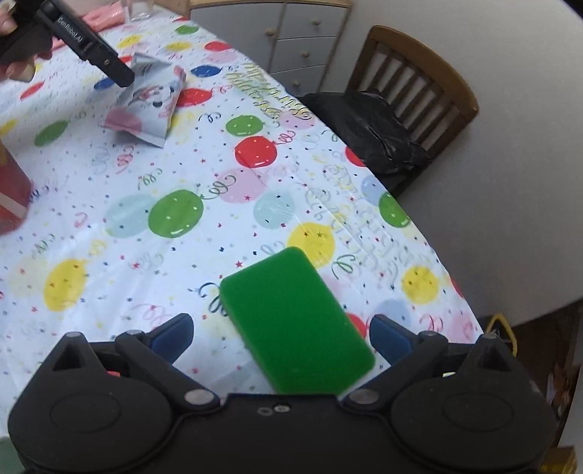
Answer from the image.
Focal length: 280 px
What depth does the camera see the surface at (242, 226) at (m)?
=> 0.227 m.
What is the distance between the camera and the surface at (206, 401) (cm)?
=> 5.7 cm.
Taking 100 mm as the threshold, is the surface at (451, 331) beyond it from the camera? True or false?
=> True.
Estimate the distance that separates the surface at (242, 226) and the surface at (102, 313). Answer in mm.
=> 133 mm.
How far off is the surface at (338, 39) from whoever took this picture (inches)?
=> 31.9 in.
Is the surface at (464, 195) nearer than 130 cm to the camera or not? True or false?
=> True.
